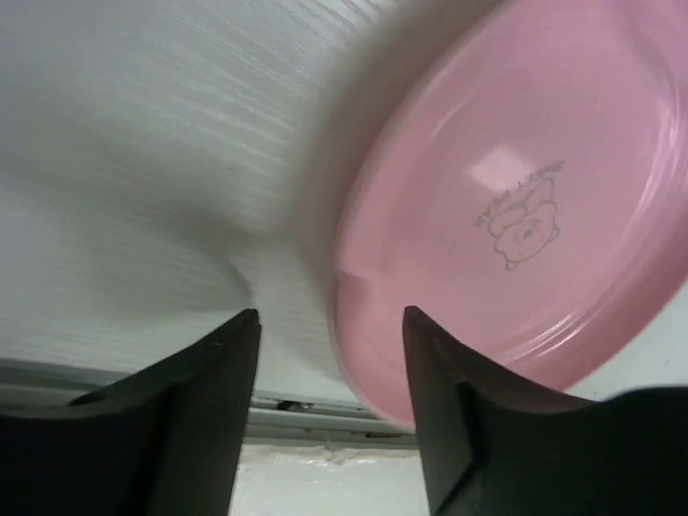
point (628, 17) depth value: 142mm
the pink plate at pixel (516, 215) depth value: 171mm
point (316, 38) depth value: 116mm
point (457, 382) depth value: 80mm
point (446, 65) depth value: 130mm
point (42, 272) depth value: 121mm
